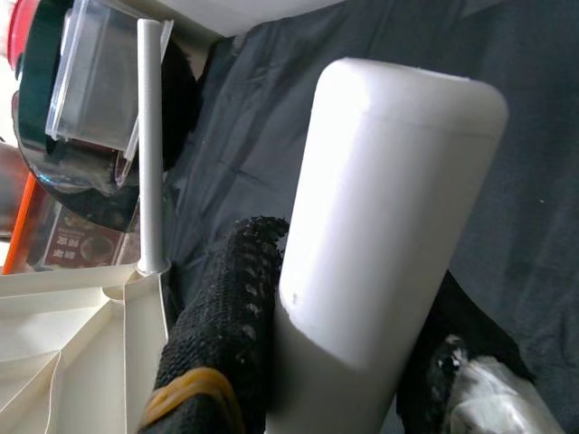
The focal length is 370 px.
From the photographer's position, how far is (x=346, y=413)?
0.064m

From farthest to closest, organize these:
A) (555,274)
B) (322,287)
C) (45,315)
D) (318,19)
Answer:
1. (45,315)
2. (318,19)
3. (555,274)
4. (322,287)

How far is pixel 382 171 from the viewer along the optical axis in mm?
53

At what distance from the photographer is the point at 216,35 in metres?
0.545

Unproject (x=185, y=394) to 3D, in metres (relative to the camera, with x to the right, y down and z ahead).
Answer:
(-0.015, 0.027, 0.054)

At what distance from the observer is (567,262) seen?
134 mm

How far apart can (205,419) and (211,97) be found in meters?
0.509

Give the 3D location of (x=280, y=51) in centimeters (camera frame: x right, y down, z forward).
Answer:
(-0.7, -16.2, 36.8)

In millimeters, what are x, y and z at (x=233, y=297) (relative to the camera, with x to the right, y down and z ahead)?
(-9, 14, 61)

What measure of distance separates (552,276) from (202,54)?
579 millimetres

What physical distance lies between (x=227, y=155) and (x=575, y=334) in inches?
13.88

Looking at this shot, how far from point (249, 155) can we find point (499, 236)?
0.859ft

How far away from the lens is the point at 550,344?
0.436ft

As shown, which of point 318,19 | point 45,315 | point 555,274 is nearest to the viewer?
point 555,274

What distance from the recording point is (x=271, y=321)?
64 millimetres

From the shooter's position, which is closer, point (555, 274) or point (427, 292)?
point (427, 292)

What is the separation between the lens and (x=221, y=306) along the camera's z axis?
0.059 meters

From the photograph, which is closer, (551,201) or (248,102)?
(551,201)

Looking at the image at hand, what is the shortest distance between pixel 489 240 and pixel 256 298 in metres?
0.134

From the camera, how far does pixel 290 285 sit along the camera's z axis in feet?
0.201

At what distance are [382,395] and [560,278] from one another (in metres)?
0.110

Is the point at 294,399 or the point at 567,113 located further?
the point at 567,113

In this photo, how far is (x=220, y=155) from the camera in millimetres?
436
